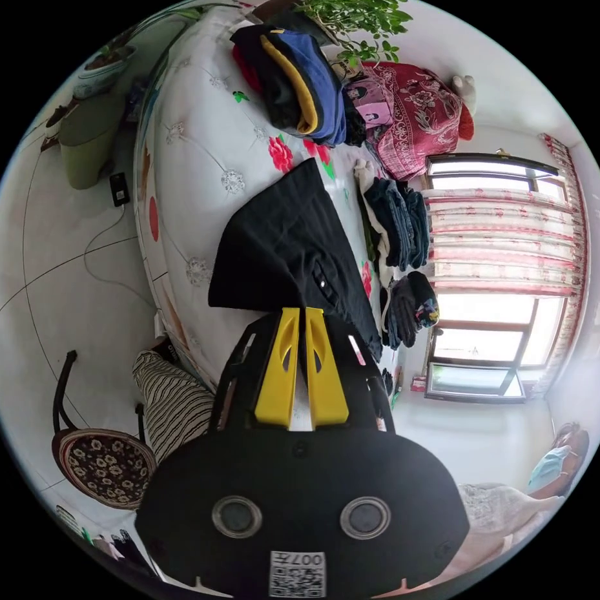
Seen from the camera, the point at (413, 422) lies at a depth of 197 cm.
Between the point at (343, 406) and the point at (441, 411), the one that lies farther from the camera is the point at (441, 411).
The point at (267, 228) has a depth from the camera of 26 cm.
